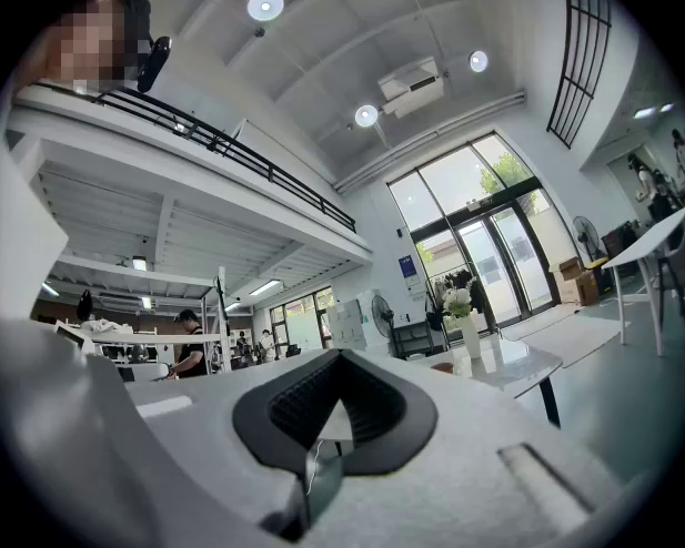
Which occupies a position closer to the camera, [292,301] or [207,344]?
[207,344]

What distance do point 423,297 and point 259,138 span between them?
478.6 centimetres

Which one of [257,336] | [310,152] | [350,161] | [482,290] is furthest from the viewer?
[257,336]

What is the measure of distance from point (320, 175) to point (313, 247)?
2397mm

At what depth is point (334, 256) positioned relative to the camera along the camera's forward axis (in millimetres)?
3982

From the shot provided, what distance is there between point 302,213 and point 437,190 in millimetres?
3558

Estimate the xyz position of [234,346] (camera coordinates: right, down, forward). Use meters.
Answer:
(-3.880, 2.662, 5.226)

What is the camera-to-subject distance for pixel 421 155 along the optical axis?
11.820 feet

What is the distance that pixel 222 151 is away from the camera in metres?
1.707

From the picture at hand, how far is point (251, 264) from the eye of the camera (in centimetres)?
327.4

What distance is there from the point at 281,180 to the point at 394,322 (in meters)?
3.600

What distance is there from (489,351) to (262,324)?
6596 mm

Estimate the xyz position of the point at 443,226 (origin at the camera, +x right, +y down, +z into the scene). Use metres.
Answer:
(2.369, -1.091, 3.497)

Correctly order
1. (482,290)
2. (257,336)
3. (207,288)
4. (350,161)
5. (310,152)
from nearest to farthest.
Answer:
(207,288) < (482,290) < (310,152) < (350,161) < (257,336)

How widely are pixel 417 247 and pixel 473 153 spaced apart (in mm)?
3134

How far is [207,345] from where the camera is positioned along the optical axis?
1341 millimetres

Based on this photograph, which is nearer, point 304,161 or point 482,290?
point 482,290

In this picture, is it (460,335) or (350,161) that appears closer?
(460,335)

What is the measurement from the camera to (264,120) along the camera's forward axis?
250.2 centimetres

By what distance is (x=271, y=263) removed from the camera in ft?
10.325

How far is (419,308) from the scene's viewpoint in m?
3.352

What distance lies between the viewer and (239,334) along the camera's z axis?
5466 millimetres

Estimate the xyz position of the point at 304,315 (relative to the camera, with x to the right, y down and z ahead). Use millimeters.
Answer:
(-1273, 1413, 5524)
